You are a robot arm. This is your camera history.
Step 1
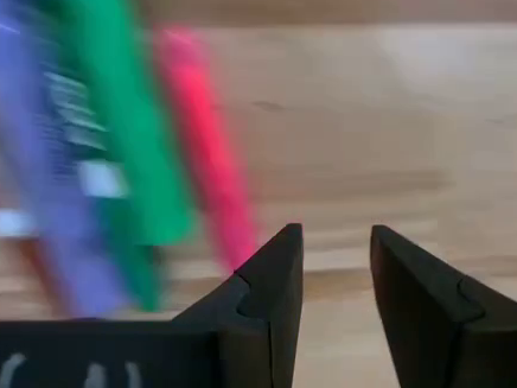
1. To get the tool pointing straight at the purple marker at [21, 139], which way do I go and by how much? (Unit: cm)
That's 9.3 cm to the left and 2.8 cm up.
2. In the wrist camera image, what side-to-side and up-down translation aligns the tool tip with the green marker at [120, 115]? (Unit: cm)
Translate 6.4 cm to the left and 3.5 cm up.
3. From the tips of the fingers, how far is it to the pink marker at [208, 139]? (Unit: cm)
Something like 5.4 cm.
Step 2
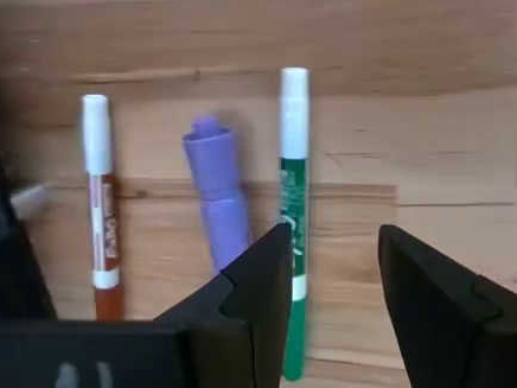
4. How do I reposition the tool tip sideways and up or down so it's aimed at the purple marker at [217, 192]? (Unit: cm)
Approximately 4.2 cm to the left and 0.3 cm up.
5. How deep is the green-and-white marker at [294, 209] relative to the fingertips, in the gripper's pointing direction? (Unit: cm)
That'd be 3.2 cm.
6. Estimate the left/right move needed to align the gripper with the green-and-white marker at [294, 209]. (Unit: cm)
Roughly 1.5 cm to the left for the green-and-white marker at [294, 209].
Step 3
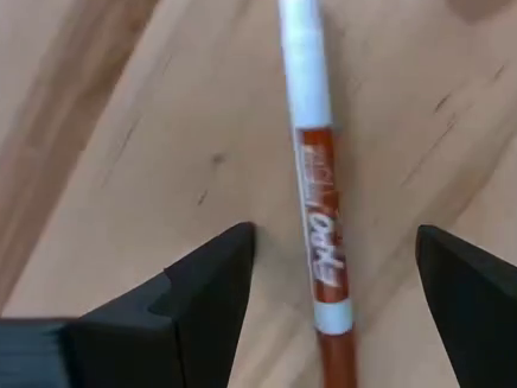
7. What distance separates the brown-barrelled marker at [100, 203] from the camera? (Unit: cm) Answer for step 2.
It's about 16.3 cm away.
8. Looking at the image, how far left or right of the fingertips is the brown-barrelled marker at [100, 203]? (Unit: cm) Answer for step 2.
Best guess: 9.9 cm to the left.
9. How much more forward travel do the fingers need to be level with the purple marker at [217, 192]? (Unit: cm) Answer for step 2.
About 3.1 cm along the axis.
